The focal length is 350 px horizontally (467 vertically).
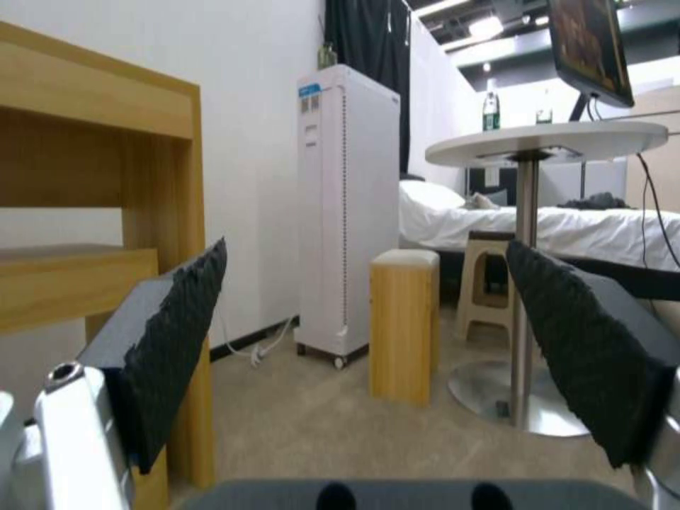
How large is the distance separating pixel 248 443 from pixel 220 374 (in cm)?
54.2

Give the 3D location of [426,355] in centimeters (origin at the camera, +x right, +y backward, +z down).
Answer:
(33.3, -132.9, 29.8)

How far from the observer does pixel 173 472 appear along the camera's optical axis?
977mm

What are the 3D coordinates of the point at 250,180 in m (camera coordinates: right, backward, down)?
(-0.496, -1.893, -0.301)

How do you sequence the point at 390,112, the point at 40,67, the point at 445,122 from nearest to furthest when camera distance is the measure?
1. the point at 40,67
2. the point at 390,112
3. the point at 445,122

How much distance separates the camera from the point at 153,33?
1452mm

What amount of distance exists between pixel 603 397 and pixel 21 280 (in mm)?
850

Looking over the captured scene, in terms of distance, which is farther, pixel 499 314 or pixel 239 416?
pixel 499 314

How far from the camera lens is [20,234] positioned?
1.104 metres

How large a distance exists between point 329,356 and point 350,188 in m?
0.670

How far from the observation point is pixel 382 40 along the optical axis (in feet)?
10.237

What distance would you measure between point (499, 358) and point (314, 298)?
3.191 ft

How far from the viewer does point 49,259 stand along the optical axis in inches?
26.15

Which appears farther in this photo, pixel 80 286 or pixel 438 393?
pixel 438 393

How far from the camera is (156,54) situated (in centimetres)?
146.7

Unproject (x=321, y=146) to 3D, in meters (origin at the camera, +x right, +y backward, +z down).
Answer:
(-0.087, -1.593, -0.371)

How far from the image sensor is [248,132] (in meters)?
1.867

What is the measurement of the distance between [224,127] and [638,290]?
2270 millimetres

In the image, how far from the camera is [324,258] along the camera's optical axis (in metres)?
1.637

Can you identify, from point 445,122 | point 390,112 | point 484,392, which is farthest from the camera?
point 445,122

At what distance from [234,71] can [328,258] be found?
893mm

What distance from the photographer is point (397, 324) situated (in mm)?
1359

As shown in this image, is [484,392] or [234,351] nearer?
[484,392]
